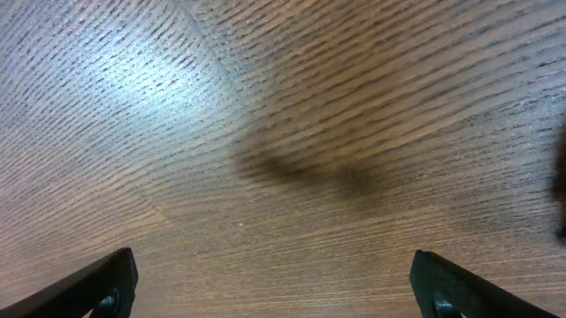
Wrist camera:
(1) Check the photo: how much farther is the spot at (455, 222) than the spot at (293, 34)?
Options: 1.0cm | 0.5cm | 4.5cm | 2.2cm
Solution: 2.2cm
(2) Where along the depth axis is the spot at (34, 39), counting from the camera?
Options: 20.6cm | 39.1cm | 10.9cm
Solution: 10.9cm
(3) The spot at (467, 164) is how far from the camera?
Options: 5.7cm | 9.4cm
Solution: 9.4cm
